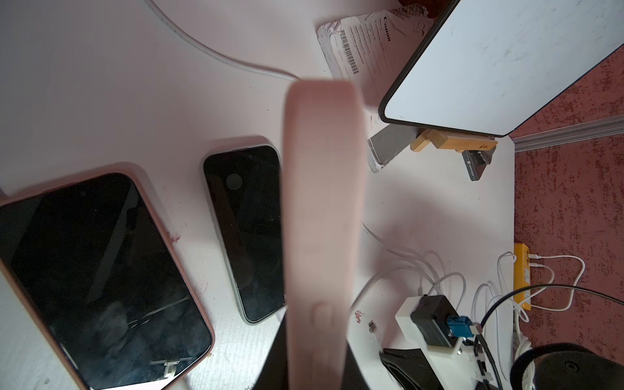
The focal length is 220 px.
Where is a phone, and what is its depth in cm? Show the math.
Position in the image: (241, 172)
Endpoints: (237, 149), (277, 309)
Span in pixels = √((277 − 237)² + (309 − 149)²) = 165 px
Actual span ≈ 14.5 cm
Distance from the camera = focal length × actual span / span in pixels = 220 × 14.5 / 165 = 19.3 cm
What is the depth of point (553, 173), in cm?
62.6
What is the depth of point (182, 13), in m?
0.189
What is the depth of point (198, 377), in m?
0.178
